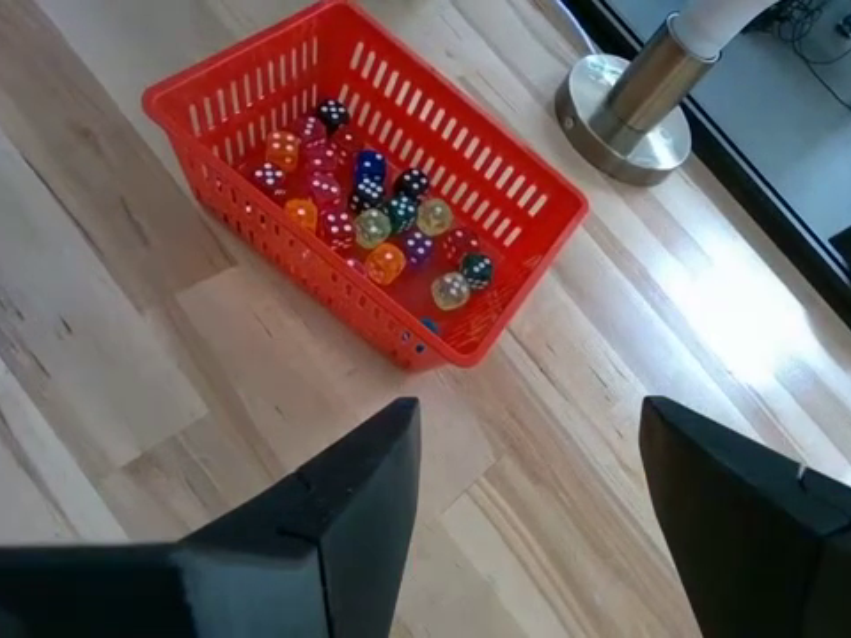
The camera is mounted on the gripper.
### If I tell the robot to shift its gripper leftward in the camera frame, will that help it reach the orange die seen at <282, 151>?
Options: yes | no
yes

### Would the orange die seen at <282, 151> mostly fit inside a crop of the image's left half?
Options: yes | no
yes

